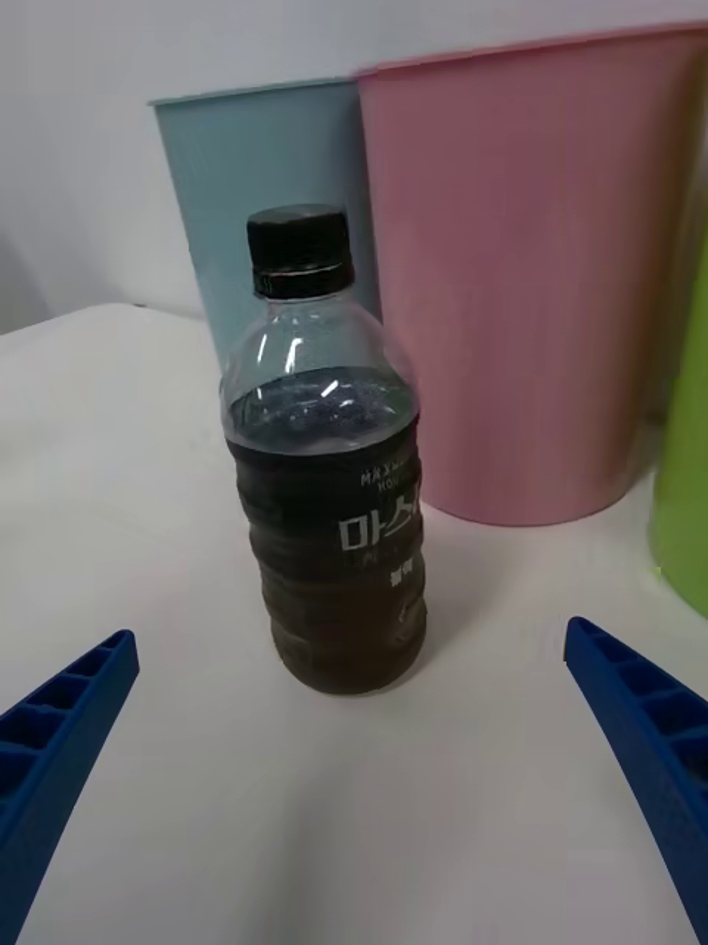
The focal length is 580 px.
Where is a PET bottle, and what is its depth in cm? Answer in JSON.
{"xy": [332, 474], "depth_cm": 17.8}
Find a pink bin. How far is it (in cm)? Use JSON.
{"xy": [540, 281], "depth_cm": 24.5}
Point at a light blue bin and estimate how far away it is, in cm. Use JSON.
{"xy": [250, 191], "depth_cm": 32.5}
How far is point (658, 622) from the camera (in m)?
0.255
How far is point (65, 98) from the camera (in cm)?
68.1
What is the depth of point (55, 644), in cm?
28.4
